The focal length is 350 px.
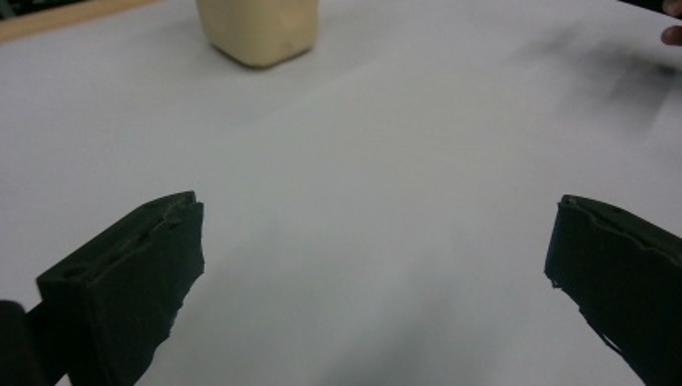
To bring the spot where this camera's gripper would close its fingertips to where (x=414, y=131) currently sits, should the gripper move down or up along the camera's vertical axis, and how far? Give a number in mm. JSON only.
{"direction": "up", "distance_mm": 54}

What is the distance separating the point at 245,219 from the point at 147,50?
213mm

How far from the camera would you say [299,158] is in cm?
23.3

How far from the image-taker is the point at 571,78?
0.332 meters

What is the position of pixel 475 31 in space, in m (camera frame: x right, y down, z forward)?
(0.148, -0.179, 0.383)

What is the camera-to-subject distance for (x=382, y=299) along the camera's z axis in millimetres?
173

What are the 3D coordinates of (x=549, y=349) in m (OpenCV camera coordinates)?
(0.099, 0.074, 0.164)

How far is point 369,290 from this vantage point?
176 millimetres

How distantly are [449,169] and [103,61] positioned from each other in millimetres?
293

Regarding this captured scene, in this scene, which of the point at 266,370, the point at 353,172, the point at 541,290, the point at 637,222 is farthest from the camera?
the point at 353,172

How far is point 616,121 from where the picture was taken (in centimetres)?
29.0

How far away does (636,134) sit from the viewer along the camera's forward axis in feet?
0.918

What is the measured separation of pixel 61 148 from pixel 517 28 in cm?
44.9

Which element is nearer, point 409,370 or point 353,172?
point 409,370

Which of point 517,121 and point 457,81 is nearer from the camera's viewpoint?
point 517,121

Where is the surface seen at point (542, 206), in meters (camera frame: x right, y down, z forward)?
(0.129, 0.008, 0.222)

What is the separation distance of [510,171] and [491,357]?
132 millimetres

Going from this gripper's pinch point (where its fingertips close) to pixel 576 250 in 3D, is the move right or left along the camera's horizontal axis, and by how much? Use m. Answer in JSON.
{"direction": "right", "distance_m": 0.045}

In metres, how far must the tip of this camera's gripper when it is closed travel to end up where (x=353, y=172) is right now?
0.117

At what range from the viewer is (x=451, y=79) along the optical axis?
31.3 cm

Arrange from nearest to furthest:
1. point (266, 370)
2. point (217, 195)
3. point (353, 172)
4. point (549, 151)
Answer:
1. point (266, 370)
2. point (217, 195)
3. point (353, 172)
4. point (549, 151)

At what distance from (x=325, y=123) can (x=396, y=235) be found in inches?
4.18

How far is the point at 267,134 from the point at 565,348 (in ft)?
0.697

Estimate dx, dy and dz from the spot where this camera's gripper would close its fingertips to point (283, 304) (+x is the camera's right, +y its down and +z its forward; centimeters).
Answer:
(-3.7, 4.6, 5.4)

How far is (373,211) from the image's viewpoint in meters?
0.209

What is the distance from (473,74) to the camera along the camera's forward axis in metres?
0.321

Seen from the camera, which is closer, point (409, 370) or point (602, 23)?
point (409, 370)
